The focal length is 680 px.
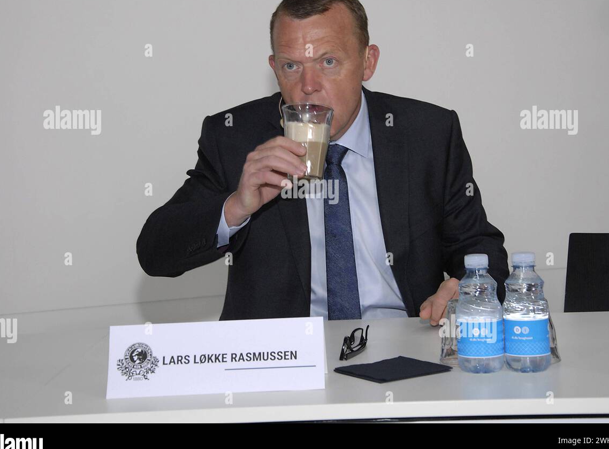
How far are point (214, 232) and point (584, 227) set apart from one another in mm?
2476

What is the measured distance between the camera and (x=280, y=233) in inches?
83.9

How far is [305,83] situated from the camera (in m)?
1.98

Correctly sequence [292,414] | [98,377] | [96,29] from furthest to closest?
[96,29]
[98,377]
[292,414]

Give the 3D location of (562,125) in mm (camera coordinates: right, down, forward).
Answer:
(1361, -522, 3590)

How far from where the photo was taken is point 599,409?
112 centimetres

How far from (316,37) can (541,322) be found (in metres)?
1.15

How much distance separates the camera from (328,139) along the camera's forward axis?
1715 mm

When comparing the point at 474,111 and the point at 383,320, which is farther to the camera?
the point at 474,111

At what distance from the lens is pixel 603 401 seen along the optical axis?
44.2 inches

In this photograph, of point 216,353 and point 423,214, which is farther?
point 423,214

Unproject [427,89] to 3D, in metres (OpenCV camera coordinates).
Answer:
(0.62, -0.68, 3.44)

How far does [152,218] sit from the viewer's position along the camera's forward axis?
2.04 meters

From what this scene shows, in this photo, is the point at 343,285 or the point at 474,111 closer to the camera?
the point at 343,285

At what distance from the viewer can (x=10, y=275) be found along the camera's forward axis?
10.00 feet

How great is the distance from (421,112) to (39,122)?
173 centimetres

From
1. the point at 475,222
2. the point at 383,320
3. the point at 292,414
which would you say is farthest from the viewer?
the point at 475,222

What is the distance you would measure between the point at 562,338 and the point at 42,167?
235 centimetres

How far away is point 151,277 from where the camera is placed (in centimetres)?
320

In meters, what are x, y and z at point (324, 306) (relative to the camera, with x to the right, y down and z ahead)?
(0.06, 0.25, 2.11)

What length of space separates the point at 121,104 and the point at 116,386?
6.97 ft

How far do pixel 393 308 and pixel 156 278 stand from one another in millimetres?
1434

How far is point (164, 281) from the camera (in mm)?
3238
